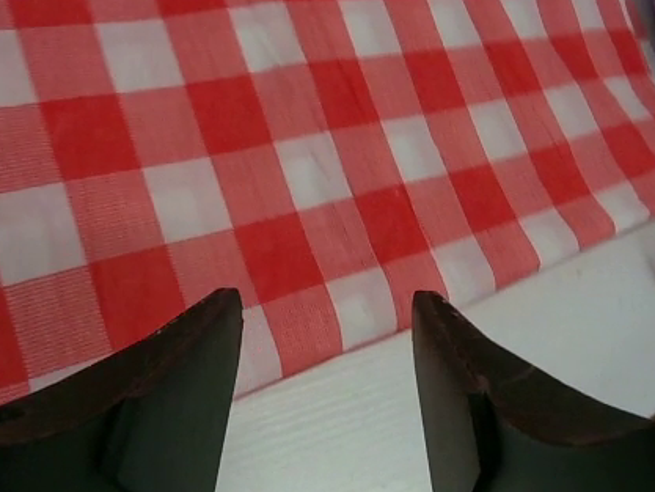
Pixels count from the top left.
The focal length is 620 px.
> How far from the camera would you say the surface at x=349, y=3 is?
0.30 metres
> the surface at x=596, y=345 further from lens than the surface at x=292, y=313
Write 1 for yes and 0 for no.
1
> Can you measure the surface at x=349, y=3 to the surface at x=542, y=307?
0.18 metres
> depth check: the surface at x=11, y=151 vs the surface at x=542, y=307, which is farther
the surface at x=542, y=307
